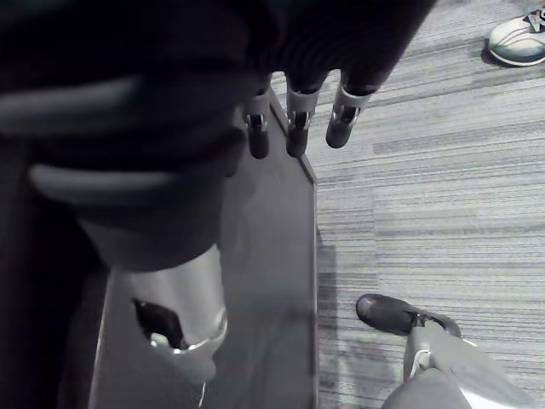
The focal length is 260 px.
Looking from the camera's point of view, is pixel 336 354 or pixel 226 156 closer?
pixel 226 156

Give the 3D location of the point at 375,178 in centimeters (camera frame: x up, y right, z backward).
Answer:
(9.5, 29.7, -68.9)

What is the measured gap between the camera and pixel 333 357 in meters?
0.611

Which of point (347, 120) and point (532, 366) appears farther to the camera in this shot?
point (532, 366)

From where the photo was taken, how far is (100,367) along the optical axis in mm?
70

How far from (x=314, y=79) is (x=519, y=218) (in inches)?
28.43

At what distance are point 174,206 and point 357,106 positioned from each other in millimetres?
116

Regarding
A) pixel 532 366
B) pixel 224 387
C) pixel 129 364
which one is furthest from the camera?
pixel 532 366

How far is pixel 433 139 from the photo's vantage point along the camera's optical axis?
0.662 metres

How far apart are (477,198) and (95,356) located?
2.461ft

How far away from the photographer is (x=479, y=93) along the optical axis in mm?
650

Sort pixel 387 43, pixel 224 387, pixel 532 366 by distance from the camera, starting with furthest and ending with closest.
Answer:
pixel 532 366 → pixel 224 387 → pixel 387 43

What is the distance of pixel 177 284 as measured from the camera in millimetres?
77

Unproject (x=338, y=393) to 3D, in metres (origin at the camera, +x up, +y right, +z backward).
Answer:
(-0.411, 0.168, -0.587)

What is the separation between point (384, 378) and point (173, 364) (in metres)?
0.637

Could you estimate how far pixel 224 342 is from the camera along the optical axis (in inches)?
6.30

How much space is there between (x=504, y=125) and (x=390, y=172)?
0.899 ft

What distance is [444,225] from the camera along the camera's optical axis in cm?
59.9

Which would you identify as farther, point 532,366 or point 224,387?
point 532,366

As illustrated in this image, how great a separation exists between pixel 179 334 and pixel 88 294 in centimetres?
3.0

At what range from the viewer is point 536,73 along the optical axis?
61.2 centimetres

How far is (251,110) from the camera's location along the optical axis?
13.5 centimetres

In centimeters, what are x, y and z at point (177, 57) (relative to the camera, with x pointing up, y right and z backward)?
(2.5, -1.4, -4.1)
